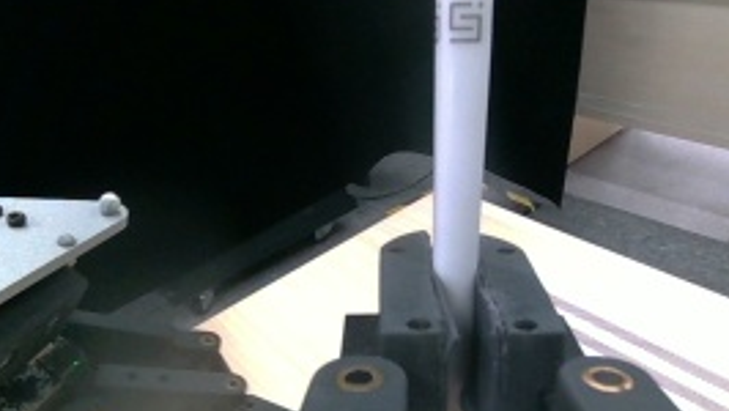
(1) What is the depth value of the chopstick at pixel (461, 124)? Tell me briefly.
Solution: Depth: 82 mm.
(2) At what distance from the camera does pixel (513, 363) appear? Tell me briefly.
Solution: Approximately 74 mm.
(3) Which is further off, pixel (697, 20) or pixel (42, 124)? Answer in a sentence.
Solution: It would be pixel (697, 20).
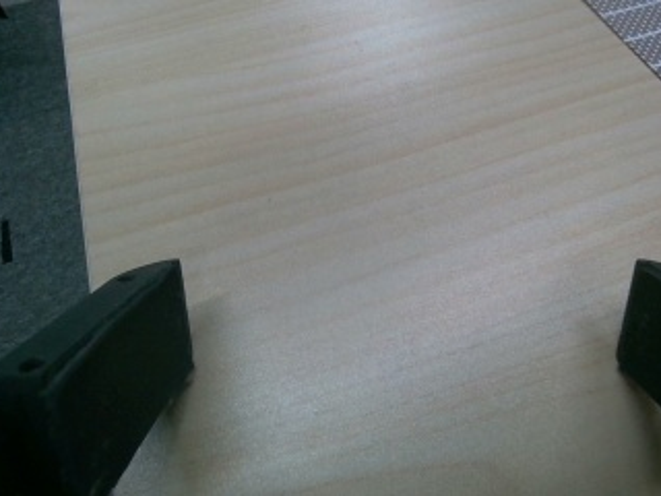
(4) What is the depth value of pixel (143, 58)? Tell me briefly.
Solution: Depth: 142 mm.
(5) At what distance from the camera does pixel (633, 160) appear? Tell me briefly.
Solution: Approximately 115 mm.
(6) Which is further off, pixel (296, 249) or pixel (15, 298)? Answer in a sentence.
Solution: It would be pixel (15, 298).
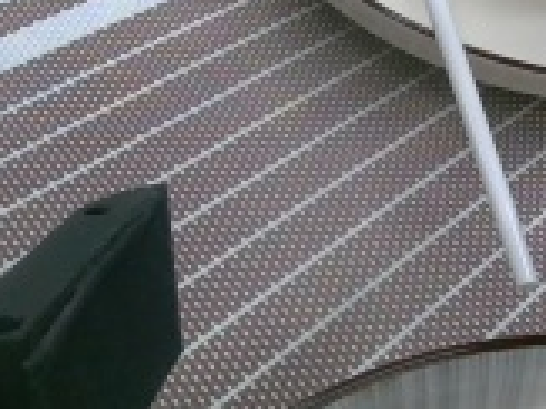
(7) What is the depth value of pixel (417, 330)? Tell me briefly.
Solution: Depth: 156 mm.
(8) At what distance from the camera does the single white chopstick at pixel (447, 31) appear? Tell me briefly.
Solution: Approximately 154 mm.
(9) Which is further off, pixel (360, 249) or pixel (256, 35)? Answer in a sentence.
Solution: It would be pixel (256, 35).
